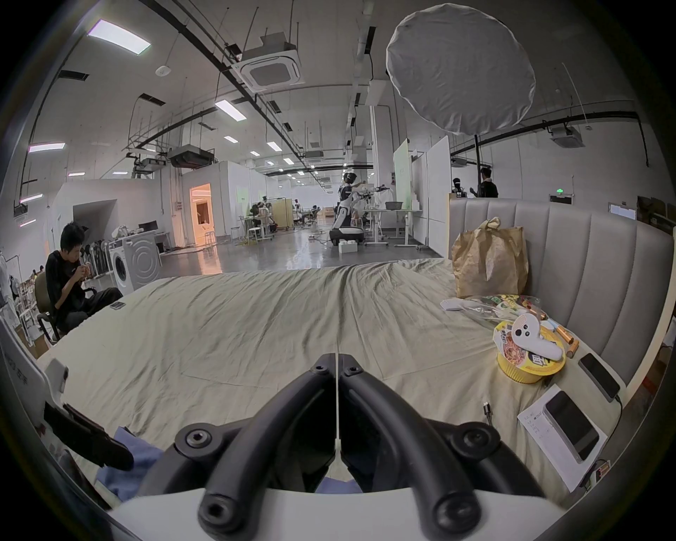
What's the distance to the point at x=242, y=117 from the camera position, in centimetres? 362.5 cm
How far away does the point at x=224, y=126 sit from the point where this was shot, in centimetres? 505.4 cm
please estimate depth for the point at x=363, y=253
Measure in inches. 135.1 in
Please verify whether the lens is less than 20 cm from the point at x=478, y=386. nope
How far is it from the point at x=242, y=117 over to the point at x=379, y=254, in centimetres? 470.8 cm
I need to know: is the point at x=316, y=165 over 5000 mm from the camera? yep
